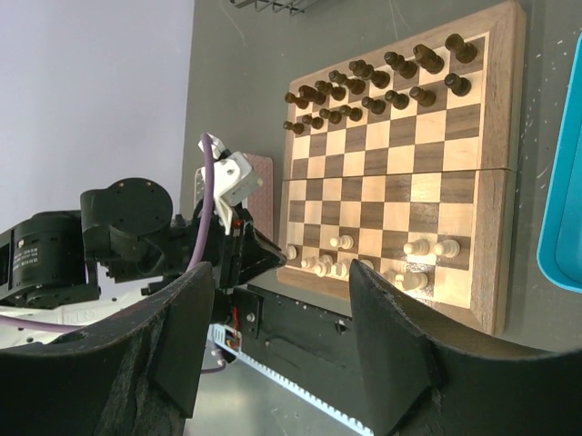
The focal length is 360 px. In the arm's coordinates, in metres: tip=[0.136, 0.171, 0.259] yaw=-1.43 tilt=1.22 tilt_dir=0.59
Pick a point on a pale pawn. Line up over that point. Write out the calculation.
Pale pawn: at (449, 249)
Where the gripper would land: (492, 269)
Gap right in the image ≈ -0.028 m
Gap up in the image ≈ 0.017 m
Image right, in the arm's axes = (cos(yaw), sin(yaw)) = (cos(-1.43), sin(-1.43)) = (0.140, -0.990)
Image up, in the arm's axes = (-sin(yaw), cos(yaw)) = (0.990, 0.140)
Move = gap right * image right + gap up * image up = -0.028 * (0.140, -0.990) + 0.017 * (0.990, 0.140) = (0.013, 0.030) m
New position = tip + move = (0.136, 0.171) + (0.013, 0.030) = (0.149, 0.201) m
Distance to move = sqrt(0.013^2 + 0.030^2) = 0.033 m
Lined up before moving (within 0.02 m)? 0.033 >= 0.02, so no
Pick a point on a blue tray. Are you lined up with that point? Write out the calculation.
Blue tray: at (560, 238)
Where the gripper would land: (492, 269)
Gap right in the image ≈ 0.045 m
Gap up in the image ≈ 0.025 m
Image right, in the arm's axes = (cos(yaw), sin(yaw)) = (cos(-1.43), sin(-1.43)) = (0.140, -0.990)
Image up, in the arm's axes = (-sin(yaw), cos(yaw)) = (0.990, 0.140)
Move = gap right * image right + gap up * image up = 0.045 * (0.140, -0.990) + 0.025 * (0.990, 0.140) = (0.031, -0.041) m
New position = tip + move = (0.136, 0.171) + (0.031, -0.041) = (0.167, 0.130) m
Distance to move = sqrt(0.031^2 + (-0.041)^2) = 0.051 m
Lined up (within 0.02 m)? 0.051 >= 0.02, so no
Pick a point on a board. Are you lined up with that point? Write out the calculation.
Board: at (395, 177)
Where the gripper would land: (492, 269)
Gap right in the image ≈ -0.087 m
Gap up in the image ≈ 0.095 m
Image right, in the arm's axes = (cos(yaw), sin(yaw)) = (cos(-1.43), sin(-1.43)) = (0.140, -0.990)
Image up, in the arm's axes = (-sin(yaw), cos(yaw)) = (0.990, 0.140)
Move = gap right * image right + gap up * image up = -0.087 * (0.140, -0.990) + 0.095 * (0.990, 0.140) = (0.082, 0.099) m
New position = tip + move = (0.136, 0.171) + (0.082, 0.099) = (0.218, 0.270) m
Distance to move = sqrt(0.082^2 + 0.099^2) = 0.129 m
Lined up (within 0.02 m)? 0.129 >= 0.02, so no
